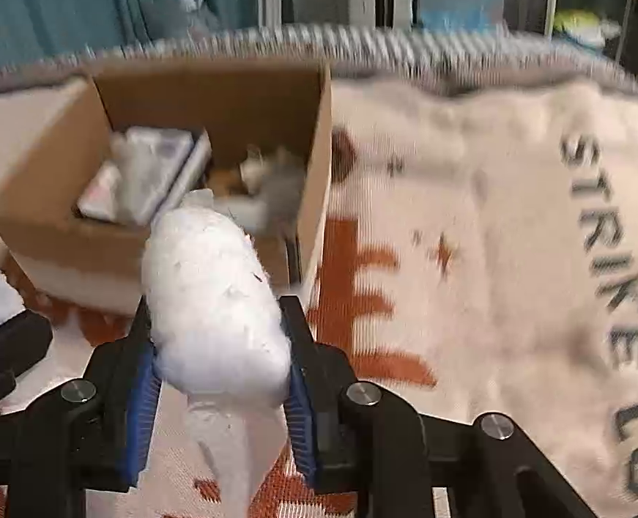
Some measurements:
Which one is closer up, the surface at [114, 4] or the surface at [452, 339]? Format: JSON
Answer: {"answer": "surface at [452, 339]"}
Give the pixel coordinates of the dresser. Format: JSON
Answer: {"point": null}
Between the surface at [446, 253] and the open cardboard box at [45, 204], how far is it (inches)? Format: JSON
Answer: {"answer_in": 13}
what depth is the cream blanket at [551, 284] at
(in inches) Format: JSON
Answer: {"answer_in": 13}
